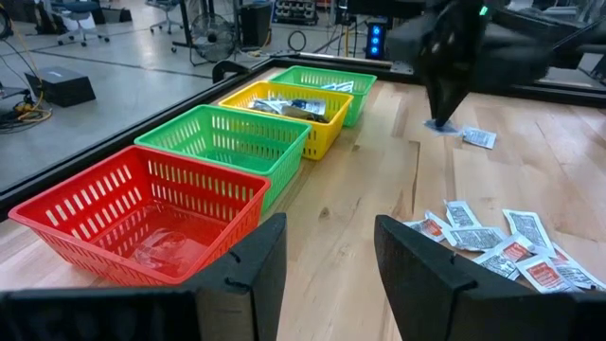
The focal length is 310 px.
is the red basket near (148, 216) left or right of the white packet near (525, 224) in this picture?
Left
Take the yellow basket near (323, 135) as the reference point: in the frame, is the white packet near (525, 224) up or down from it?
Down
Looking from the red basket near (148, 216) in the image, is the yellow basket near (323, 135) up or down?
Up
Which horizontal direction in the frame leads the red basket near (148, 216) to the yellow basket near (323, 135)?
Right
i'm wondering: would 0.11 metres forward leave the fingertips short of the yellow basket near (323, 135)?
Yep
